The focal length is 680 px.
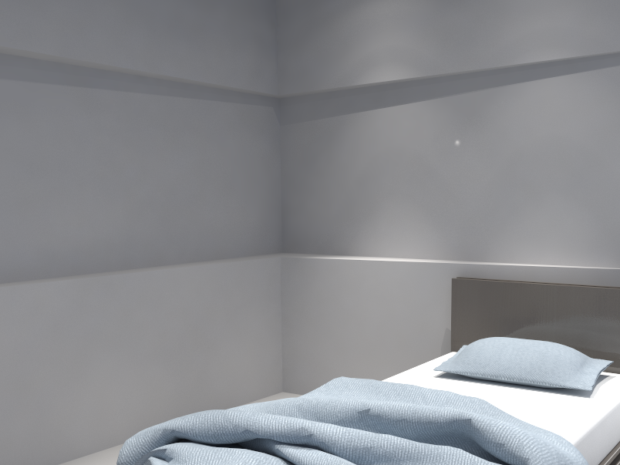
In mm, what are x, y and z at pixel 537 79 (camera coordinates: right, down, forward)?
(1245, -834, 3680)

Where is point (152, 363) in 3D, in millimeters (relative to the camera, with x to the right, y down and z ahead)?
(-866, 720, 3812)

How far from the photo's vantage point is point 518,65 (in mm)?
3734

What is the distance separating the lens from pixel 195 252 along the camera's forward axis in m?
4.26

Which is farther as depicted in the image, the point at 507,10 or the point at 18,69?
the point at 507,10

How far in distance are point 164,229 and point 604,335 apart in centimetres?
248

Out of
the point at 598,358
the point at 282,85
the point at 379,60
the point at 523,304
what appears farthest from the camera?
the point at 282,85

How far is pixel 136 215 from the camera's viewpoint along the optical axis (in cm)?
391

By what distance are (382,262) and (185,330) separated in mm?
1226

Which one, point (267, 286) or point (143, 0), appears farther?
point (267, 286)

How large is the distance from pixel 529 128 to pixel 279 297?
1.92 meters

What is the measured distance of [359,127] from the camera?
14.5 ft

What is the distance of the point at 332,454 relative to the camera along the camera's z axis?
210 centimetres

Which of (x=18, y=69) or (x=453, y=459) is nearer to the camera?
(x=453, y=459)

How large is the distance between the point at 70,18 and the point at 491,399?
270 centimetres

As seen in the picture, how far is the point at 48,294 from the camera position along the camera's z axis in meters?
3.36

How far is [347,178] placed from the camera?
4.51 meters

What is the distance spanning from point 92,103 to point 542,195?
97.7 inches

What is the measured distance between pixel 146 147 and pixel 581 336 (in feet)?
8.43

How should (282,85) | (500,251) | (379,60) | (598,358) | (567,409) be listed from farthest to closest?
1. (282,85)
2. (379,60)
3. (500,251)
4. (598,358)
5. (567,409)

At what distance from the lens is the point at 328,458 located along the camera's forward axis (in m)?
2.03

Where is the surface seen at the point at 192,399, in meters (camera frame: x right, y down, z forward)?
(-0.68, 0.97, 4.02)

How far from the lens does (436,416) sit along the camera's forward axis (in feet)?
7.21
